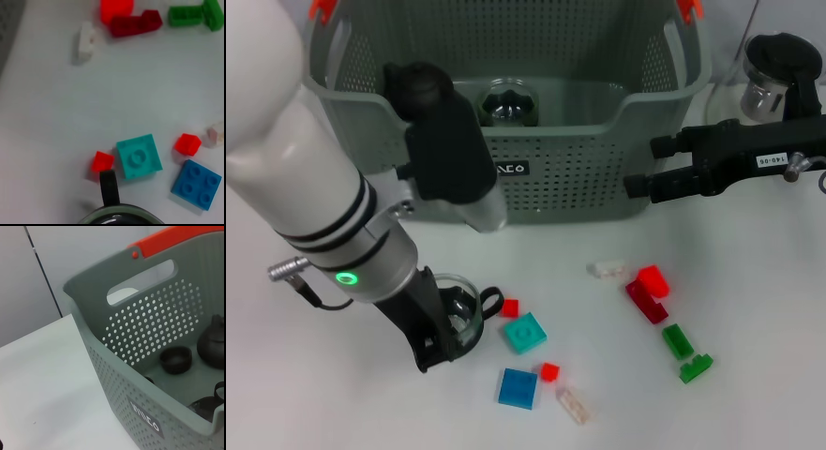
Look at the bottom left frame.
The small dark cup @ column 174, row 359 — depth?
The small dark cup @ column 174, row 359 sits about 508 mm away.

Is the spot at pixel column 126, row 333 further back in the scene than the spot at pixel column 113, row 375?
Yes.

closer to camera: the spot at pixel column 113, row 339 or the spot at pixel column 214, row 431?
The spot at pixel column 214, row 431, by the look of it.

Tell me whether the spot at pixel column 158, row 402 is closer to the camera than the spot at pixel column 92, row 437.
Yes.

For this image, determine the depth of the spot at pixel column 99, row 232.
Close to 822 mm.

